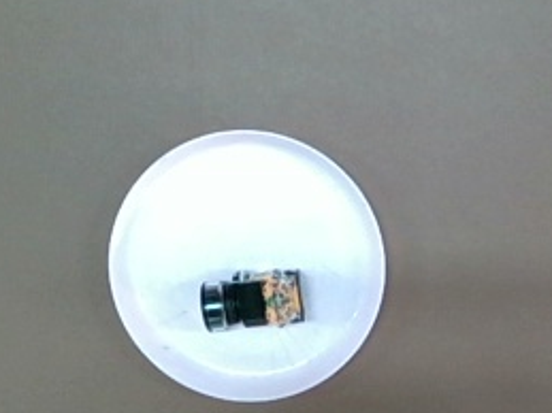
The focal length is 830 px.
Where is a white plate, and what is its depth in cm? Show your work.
Pixel: (235, 201)
Opposite edges: (109, 265), (384, 265)
Apparent size = 384 - 109 = 275 px
True size ~ 18.5 cm
Depth = focal length * true size / apparent size = 830 * 18.5 / 275 = 55.8 cm
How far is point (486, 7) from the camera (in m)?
0.549
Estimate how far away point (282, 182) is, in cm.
56.1
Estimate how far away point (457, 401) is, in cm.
59.4
